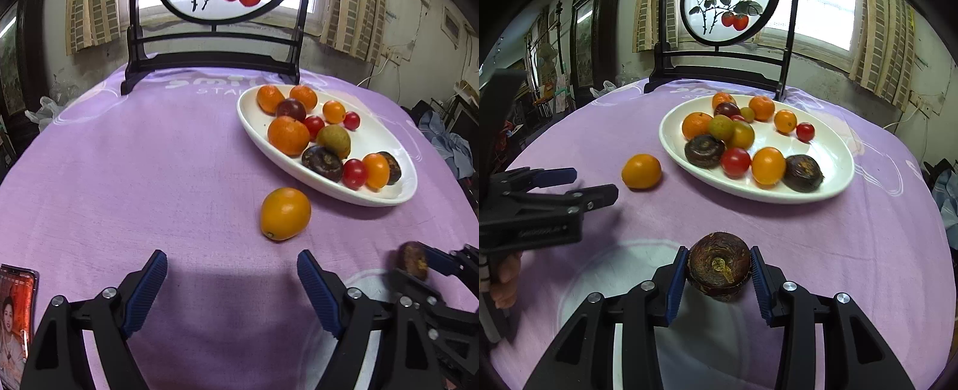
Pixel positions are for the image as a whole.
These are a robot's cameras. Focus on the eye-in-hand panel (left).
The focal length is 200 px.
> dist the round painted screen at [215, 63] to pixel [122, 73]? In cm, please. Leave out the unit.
25.6
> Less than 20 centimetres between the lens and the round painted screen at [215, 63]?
No.
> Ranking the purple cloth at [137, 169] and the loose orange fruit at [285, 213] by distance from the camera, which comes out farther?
purple cloth
